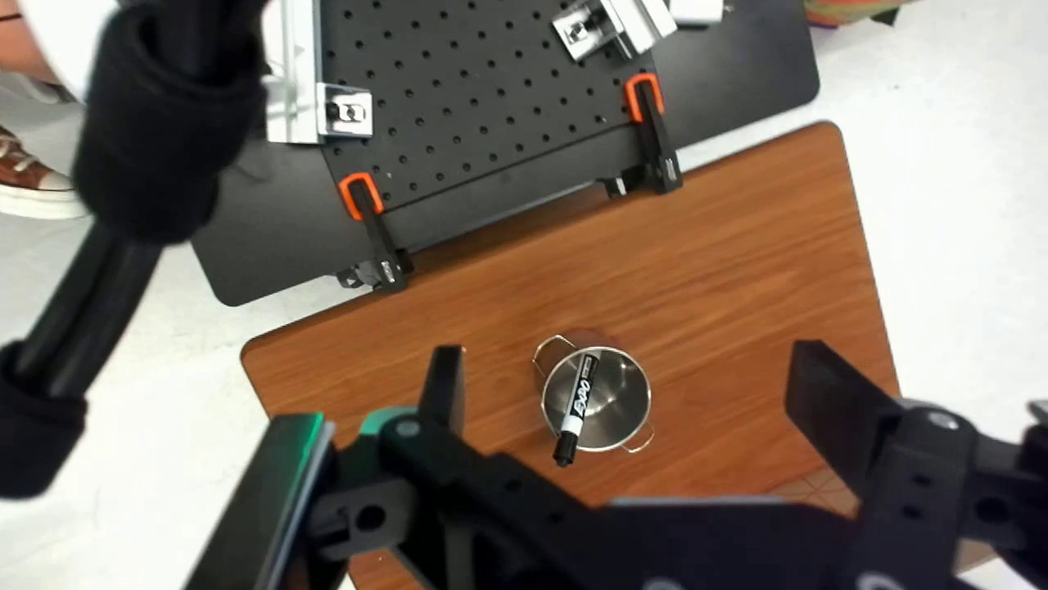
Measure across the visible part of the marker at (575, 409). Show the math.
Real size ≈ 10.5 cm
Opposite edges: (560, 466), (591, 352)
Apparent size = sqrt((591 - 560)^2 + (466 - 352)^2) = 118 px
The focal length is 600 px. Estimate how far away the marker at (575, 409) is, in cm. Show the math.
Depth = focal length * real size / apparent size = 600 * 10.5 / 118 = 53.4 cm
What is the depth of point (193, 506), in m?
1.35
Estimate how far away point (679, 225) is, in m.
0.56
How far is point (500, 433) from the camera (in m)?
0.58
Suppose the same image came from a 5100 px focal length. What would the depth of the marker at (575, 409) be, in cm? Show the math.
Depth = focal length * real size / apparent size = 5100 * 10.5 / 118 = 453.8 cm
